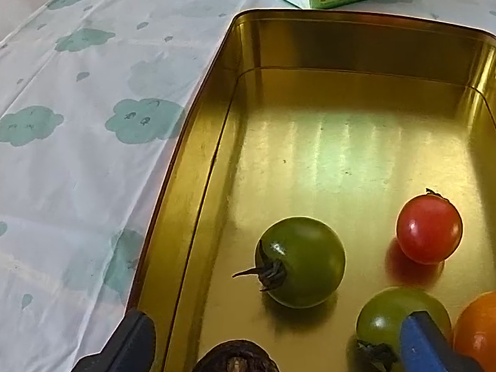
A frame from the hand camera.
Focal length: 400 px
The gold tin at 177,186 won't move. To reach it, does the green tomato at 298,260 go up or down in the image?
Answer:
Up
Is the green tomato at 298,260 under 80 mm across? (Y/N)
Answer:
Y
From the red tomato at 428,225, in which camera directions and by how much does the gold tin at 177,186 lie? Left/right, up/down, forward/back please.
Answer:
Left by 106 mm, up by 16 mm, back by 1 mm
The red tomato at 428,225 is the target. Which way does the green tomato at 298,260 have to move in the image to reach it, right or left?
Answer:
Right
